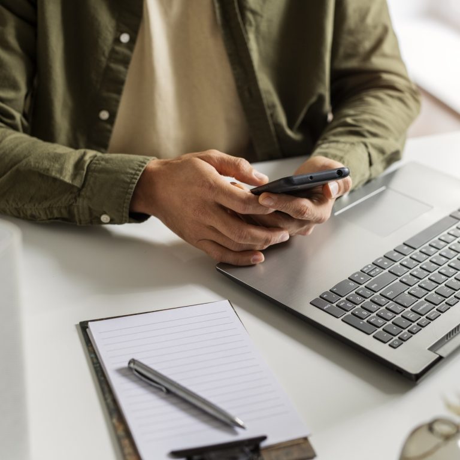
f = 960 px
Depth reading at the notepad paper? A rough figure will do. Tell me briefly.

Roughly 838 mm from the viewpoint.

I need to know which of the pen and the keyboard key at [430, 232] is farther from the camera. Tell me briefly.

The keyboard key is further.

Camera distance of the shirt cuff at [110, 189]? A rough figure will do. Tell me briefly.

Around 1031 mm.

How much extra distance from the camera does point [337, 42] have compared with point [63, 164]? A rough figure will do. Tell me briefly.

Around 246 mm, I think.

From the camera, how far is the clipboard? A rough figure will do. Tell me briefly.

About 752 mm.

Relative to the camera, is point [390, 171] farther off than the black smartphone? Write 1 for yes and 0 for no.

1

